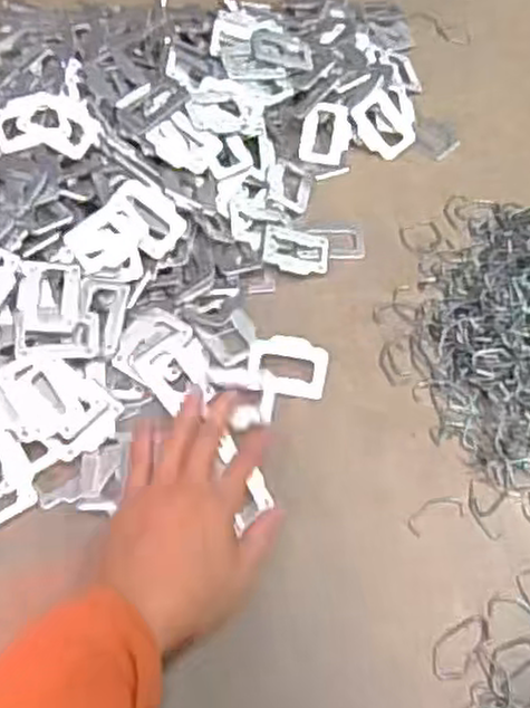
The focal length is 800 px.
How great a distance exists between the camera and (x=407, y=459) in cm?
51.8

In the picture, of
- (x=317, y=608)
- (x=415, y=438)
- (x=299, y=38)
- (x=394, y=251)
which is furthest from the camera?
(x=299, y=38)

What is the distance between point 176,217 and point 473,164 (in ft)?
0.862

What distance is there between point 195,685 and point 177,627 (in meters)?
0.040

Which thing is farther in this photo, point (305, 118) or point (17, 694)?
point (305, 118)

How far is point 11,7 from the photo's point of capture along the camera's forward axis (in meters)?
0.751

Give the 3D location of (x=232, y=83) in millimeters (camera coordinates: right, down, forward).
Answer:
(-26, -218, 631)

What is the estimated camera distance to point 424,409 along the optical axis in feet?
1.760

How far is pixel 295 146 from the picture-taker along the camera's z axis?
25.68 inches

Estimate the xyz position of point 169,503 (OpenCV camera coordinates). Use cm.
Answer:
(-5.2, 8.0, 45.3)

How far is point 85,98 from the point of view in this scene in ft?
1.956

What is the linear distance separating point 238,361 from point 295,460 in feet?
0.258

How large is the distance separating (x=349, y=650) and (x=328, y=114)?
41.1 centimetres

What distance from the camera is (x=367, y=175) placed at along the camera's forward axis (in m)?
0.644

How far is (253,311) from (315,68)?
235mm

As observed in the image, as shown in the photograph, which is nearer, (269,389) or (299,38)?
(269,389)

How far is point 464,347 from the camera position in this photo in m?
0.551

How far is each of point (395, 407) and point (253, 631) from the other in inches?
6.74

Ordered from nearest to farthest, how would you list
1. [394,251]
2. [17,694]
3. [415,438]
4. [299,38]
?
[17,694]
[415,438]
[394,251]
[299,38]

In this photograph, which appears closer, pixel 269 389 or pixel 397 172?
pixel 269 389

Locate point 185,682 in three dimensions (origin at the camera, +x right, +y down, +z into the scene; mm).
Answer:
(-41, 169, 436)

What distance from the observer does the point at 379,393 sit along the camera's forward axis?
0.543 meters

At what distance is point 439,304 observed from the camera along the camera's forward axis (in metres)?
0.577
